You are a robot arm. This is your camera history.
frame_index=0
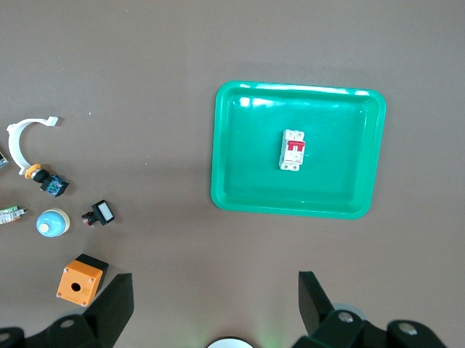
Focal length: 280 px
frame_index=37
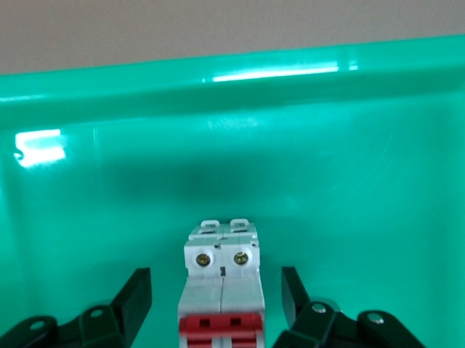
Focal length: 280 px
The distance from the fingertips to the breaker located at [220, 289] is 0.037 m.
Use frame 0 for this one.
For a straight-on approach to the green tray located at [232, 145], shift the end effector 0.012 m to the right and 0.072 m up.
